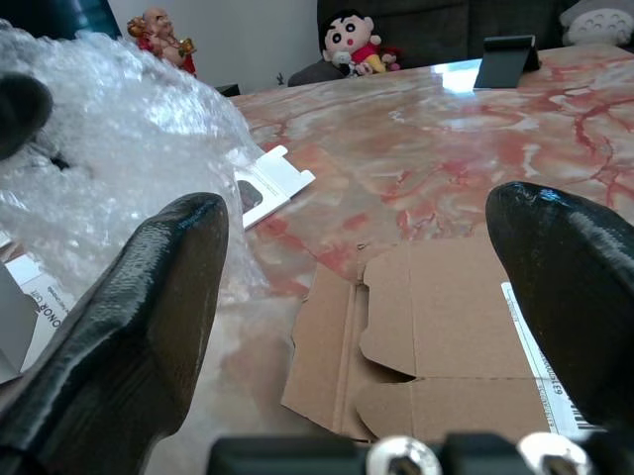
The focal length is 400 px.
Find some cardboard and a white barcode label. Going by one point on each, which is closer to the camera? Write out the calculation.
Cardboard: at (439, 333), depth ≈ 20.4 cm
White barcode label: at (567, 421), depth ≈ 15.4 cm
Compare the depths: 15.4 < 20.4
Answer: white barcode label
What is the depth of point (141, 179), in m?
0.167
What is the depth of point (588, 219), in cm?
6.8
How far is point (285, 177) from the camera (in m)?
0.414
